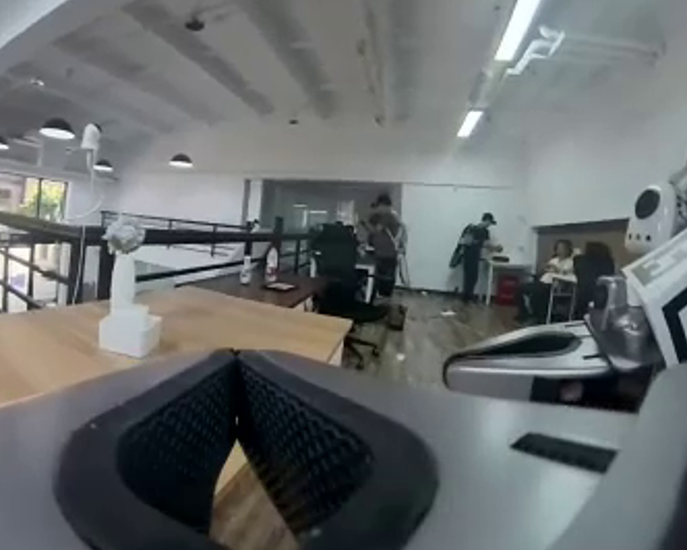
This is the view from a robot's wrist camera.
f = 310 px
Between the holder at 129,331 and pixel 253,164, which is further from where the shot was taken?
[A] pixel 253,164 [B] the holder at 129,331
A
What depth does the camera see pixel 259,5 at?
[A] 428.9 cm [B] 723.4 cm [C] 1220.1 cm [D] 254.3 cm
D
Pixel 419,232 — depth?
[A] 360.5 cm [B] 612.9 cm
B
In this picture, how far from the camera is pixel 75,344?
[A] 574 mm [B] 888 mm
A
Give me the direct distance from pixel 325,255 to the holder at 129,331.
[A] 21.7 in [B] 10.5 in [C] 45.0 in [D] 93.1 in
D
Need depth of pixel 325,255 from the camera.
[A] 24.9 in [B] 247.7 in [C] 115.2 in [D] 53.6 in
C
